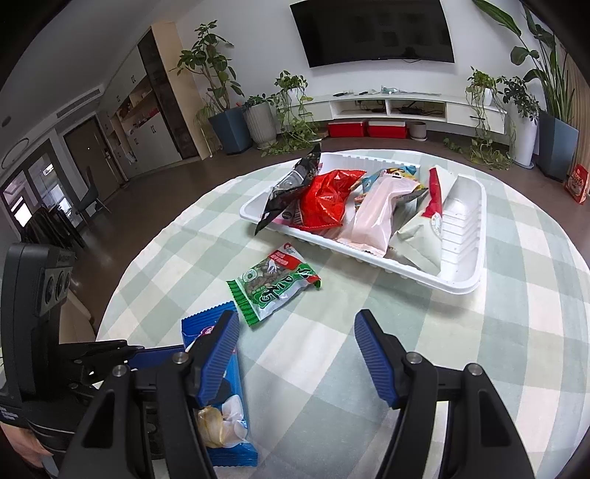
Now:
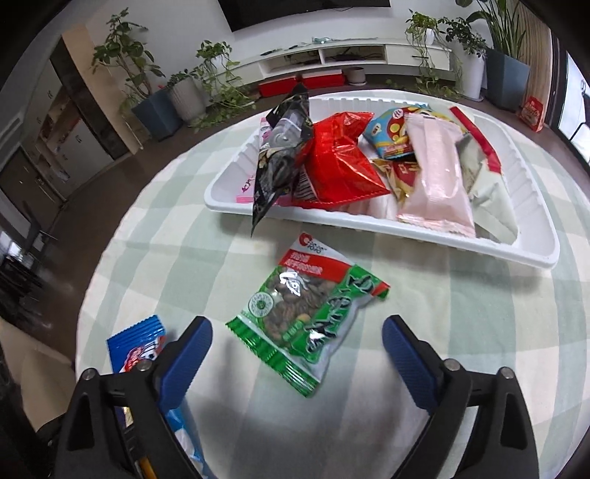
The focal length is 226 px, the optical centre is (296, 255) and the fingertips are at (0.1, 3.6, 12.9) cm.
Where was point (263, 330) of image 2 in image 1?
[244, 288]
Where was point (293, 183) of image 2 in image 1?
[293, 212]
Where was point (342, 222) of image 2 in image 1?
[304, 237]
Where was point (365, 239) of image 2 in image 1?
[324, 254]
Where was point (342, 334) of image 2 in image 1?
[285, 300]
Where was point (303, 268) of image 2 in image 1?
[279, 260]
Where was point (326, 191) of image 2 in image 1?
[308, 220]
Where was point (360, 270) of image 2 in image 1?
[306, 265]
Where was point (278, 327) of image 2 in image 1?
[252, 287]
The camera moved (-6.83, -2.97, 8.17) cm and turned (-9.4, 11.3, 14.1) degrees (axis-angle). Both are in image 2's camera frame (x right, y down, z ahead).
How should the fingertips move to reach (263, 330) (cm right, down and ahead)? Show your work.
Same point in image 1: (244, 288)
Lens distortion: small
Without the rotation = (244, 288) rotated by (9.4, -11.3, -14.1) degrees = (202, 270)
Parallax in x = 202 - 263 = -61 px
Pixels from centre = 202 - 296 = -94 px
Depth = (focal length × move right - pixels from centre × move ahead) / parallax = (226 × (-6.83) - (-94) × 8.17) / (-61) = (-1543.58 - (-767.98)) / (-61) = -775.6 / (-61) = 12.7 cm
Right of the camera ≈ -1.9 cm
Down from the camera ≈ 4.4 cm
Offset = (right, down, depth) - fingertips = (-1.9, 4.4, 12.7) - (0.1, 3.6, 12.9) = (-2.0, 0.8, -0.2) cm
Between the fingers? maybe
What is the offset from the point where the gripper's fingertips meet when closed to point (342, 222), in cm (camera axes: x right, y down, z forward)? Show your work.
Same point in image 1: (304, 237)
Lens distortion: small
Without the rotation = (304, 237) rotated by (9.4, -11.3, -14.1) degrees = (249, 203)
Parallax in x = 249 - 342 = -93 px
Pixels from centre = 249 - 296 = -47 px
Depth = (focal length × move right - pixels from centre × move ahead) / parallax = (226 × (-6.83) - (-47) × 8.17) / (-93) = (-1543.58 - (-383.99)) / (-93) = -1159.59 / (-93) = 12.5 cm
Right of the camera = (x - centre x) × depth / focal length = (342 - 296) × 12.5 / 226 = 2.5 cm
Down from the camera = (y - centre y) × depth / focal length = (222 - 255) × 12.5 / 226 = -1.8 cm
Offset = (right, down, depth) - fingertips = (2.5, -1.8, 12.5) - (0.1, 3.6, 12.9) = (2.4, -5.4, -0.4) cm
Between the fingers? no
